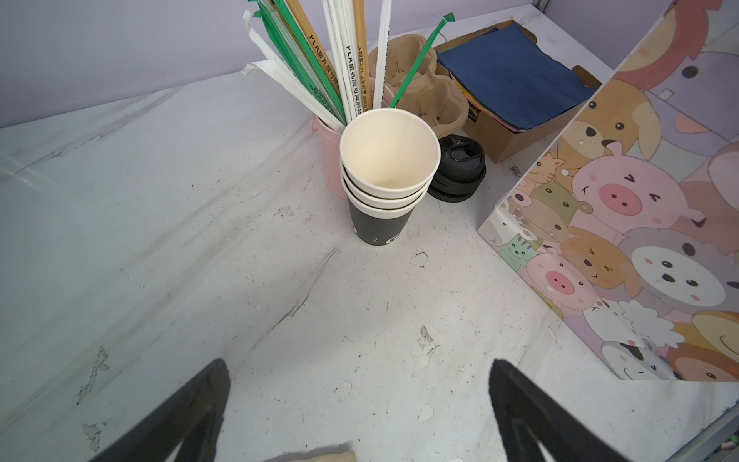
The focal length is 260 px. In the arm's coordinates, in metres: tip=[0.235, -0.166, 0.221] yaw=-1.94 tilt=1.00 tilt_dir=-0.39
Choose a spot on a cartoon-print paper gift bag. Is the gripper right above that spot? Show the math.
Cartoon-print paper gift bag: at (614, 228)
Spot straight below the gripper: (358, 384)
Offset right in the image ≈ 0.203 m
Offset up in the image ≈ 0.099 m
Image right, in the arm's axes = (cos(yaw), sin(yaw)) = (cos(-1.94), sin(-1.94)) = (-0.361, -0.933)
Image up, in the arm's axes = (-sin(yaw), cos(yaw)) = (0.933, -0.361)
Move = offset right * image right + offset up * image up = 0.203 * (-0.361, -0.933) + 0.099 * (0.933, -0.361) = (0.019, -0.225) m
New position = tip + move = (0.235, -0.166) + (0.019, -0.225) = (0.254, -0.391) m
Length of the move = sqrt(0.019^2 + (-0.225)^2) = 0.226 m
Lined up (within 0.02 m)? 0.226 >= 0.02, so no
